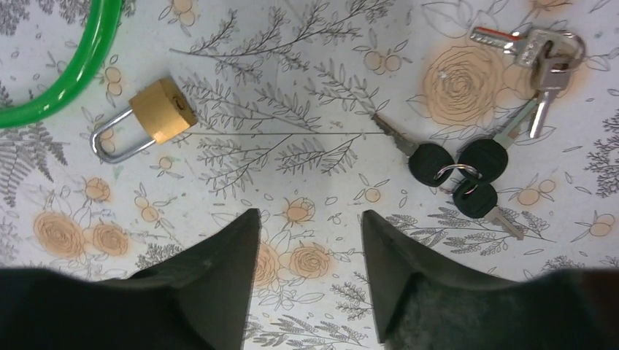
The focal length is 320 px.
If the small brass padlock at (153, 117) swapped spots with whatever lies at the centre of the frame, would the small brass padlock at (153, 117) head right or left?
right
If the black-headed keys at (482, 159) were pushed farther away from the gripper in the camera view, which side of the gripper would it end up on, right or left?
right
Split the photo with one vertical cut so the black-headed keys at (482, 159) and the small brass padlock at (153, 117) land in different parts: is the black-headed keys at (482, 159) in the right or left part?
right
